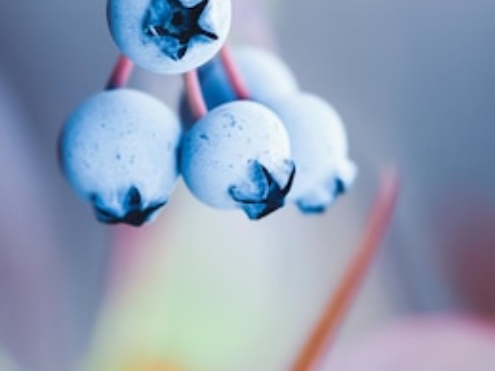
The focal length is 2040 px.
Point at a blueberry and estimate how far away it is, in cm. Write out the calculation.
Location: (120, 155)
Edge pixels: (113, 90), (130, 223)
Size in the image = √((130 - 113)² + (223 - 90)²) = 134 px
True size ≈ 1.1 cm
Distance = focal length · true size / size in the image = 2040 · 1.1 / 134 = 16.7 cm
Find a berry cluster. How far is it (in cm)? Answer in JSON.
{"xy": [170, 39], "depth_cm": 15.6}
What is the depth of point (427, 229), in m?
0.313
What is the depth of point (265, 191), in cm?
16.0
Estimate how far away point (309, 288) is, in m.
0.298
